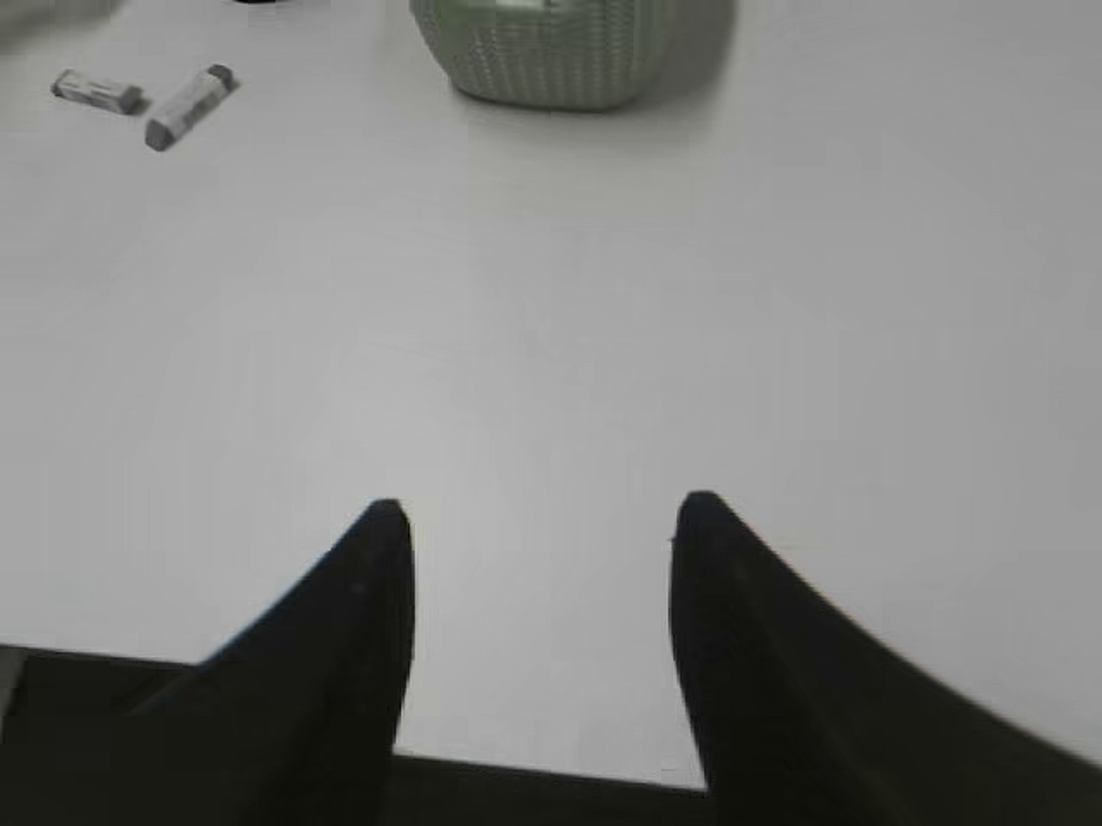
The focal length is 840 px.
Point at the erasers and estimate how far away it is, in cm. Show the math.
Pixel: (99, 92)
Edges: (53, 81), (145, 104)
Apparent size = sqrt((145 - 53)**2 + (104 - 81)**2) = 95 px
Actual size ~ 5.7 cm
Distance from the camera = focal length * actual size / apparent size = 840 * 5.7 / 95 = 50.4 cm
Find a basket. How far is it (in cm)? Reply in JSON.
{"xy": [548, 52], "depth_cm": 43.1}
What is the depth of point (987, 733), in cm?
6.7
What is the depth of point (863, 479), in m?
0.356
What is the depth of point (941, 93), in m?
0.457
